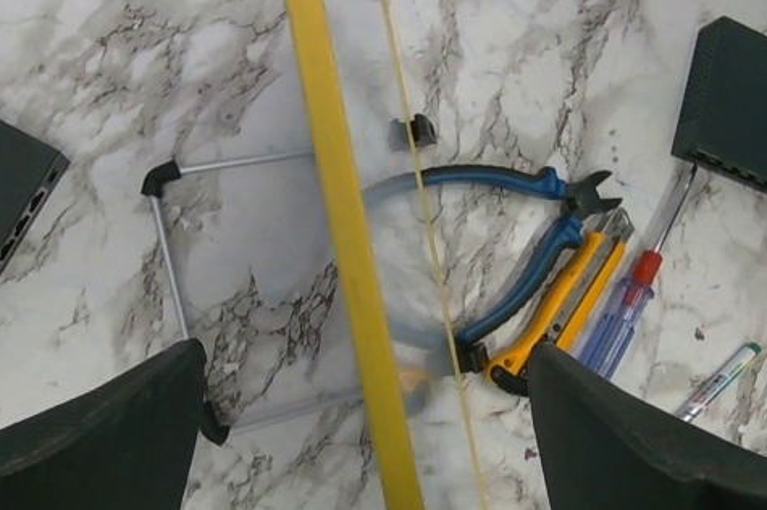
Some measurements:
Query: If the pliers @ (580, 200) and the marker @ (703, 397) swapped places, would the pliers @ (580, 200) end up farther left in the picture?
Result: no
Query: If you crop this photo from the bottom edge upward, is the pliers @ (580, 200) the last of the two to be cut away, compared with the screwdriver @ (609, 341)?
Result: yes
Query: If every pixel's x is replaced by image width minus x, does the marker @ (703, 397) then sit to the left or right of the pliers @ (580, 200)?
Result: left
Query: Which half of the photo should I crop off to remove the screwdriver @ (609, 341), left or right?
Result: right
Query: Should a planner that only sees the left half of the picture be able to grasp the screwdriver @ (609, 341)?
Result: no
